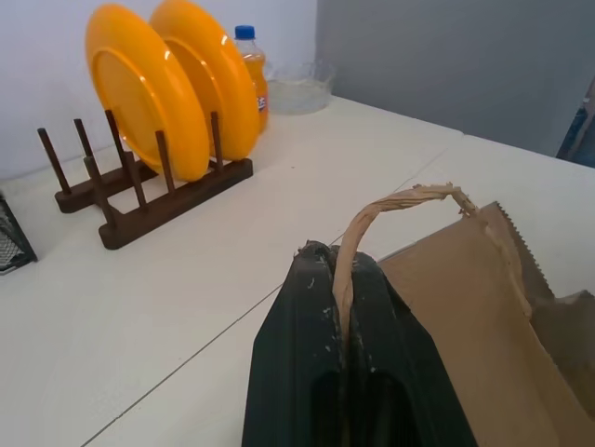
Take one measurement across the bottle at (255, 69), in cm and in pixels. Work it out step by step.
Real span ≈ 13.5 cm
Edge pixels: (243, 25), (268, 114)
Span in the image = sqrt((268 - 243)^2 + (114 - 25)^2) = 92 px
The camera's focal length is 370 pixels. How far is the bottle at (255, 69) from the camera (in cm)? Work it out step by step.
Depth = focal length * real span / span in the image = 370 * 13.5 / 92 = 54.3 cm
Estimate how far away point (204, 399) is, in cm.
24.8
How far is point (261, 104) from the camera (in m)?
0.572
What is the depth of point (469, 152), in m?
0.561
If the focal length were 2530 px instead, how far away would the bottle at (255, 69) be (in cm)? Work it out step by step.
Depth = focal length * real span / span in the image = 2530 * 13.5 / 92 = 371.2 cm
